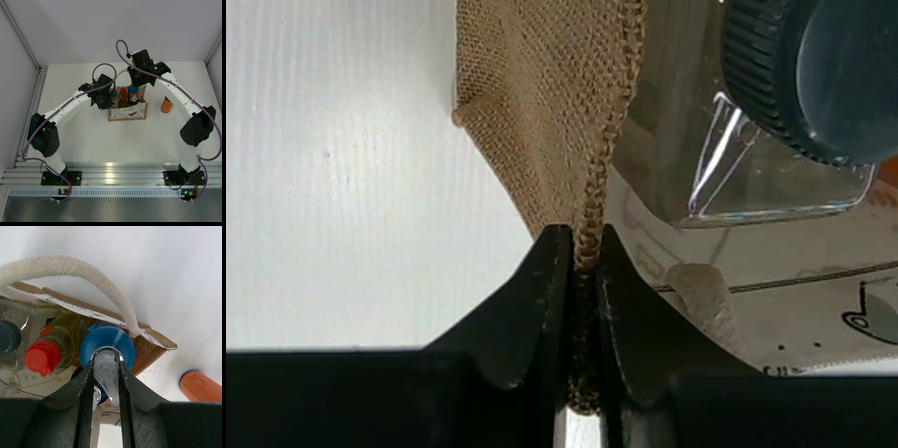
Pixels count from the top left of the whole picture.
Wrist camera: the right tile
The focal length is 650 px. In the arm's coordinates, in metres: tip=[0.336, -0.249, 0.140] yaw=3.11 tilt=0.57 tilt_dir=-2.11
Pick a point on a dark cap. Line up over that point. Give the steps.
Dark cap: at (855, 36)
Spot straight below the gripper: (545, 187)
Offset right in the picture ≈ 0.019 m
Offset up in the picture ≈ 0.057 m
Picture right, in the arm's axes = (cos(yaw), sin(yaw)) = (cos(3.11), sin(3.11)) = (-1.000, 0.032)
Picture up, in the arm's axes = (-sin(yaw), cos(yaw)) = (-0.032, -1.000)
Move = offset right × picture right + offset up × picture up = 0.019 × (-1.000, 0.032) + 0.057 × (-0.032, -1.000) = (-0.021, -0.056) m
New position = tip + move = (0.336, -0.249) + (-0.021, -0.056) = (0.315, -0.305) m
Length of the move = √((-0.021)² + (-0.056)²) = 0.060 m
Already lined up (within 0.02 m)? 0.060 ≥ 0.02, so no
